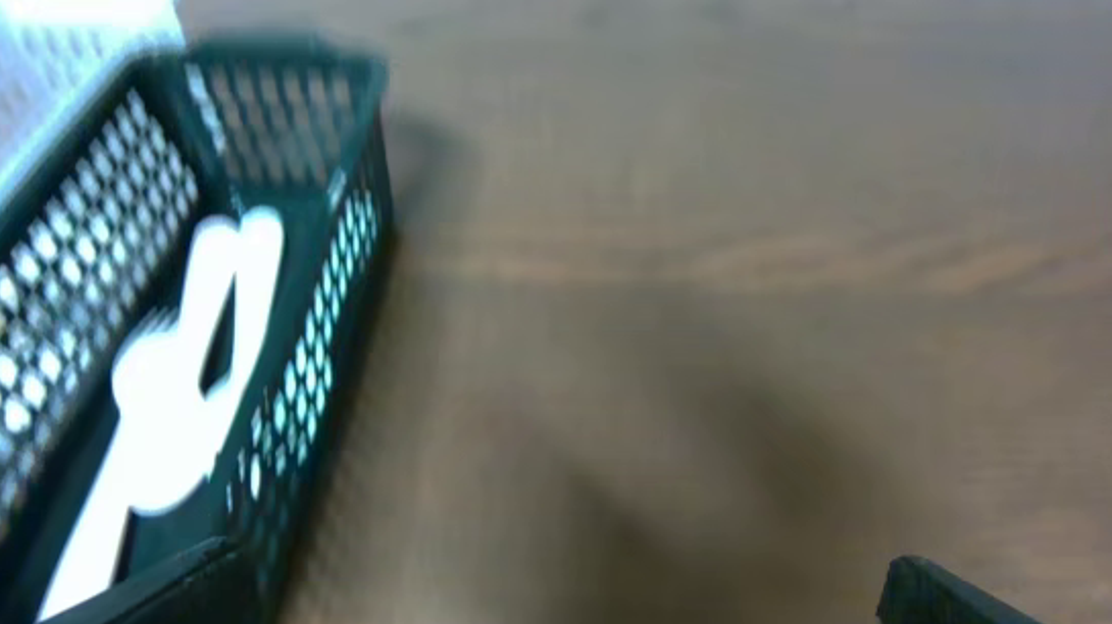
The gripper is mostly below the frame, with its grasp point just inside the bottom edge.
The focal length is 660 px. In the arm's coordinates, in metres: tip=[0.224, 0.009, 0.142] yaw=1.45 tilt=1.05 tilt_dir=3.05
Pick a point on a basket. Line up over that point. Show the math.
Basket: pixel (227, 127)
Where the gripper would land: below the picture
Offset right in the picture ≈ -0.179 m
Offset up in the picture ≈ 0.263 m
Picture right, in the arm's axes = (cos(yaw), sin(yaw)) = (cos(1.45), sin(1.45)) = (0.121, 0.993)
Picture up, in the arm's axes = (-sin(yaw), cos(yaw)) = (-0.993, 0.121)
Move = offset right × picture right + offset up × picture up = -0.179 × (0.121, 0.993) + 0.263 × (-0.993, 0.121) = (-0.283, -0.146) m
Goal = tip + move = (0.224, 0.009) + (-0.283, -0.146) = (-0.059, -0.137) m
Length of the move = √((-0.283)² + (-0.146)²) = 0.318 m
Lined up before the move (within 0.02 m)? 0.318 ≥ 0.02, so no
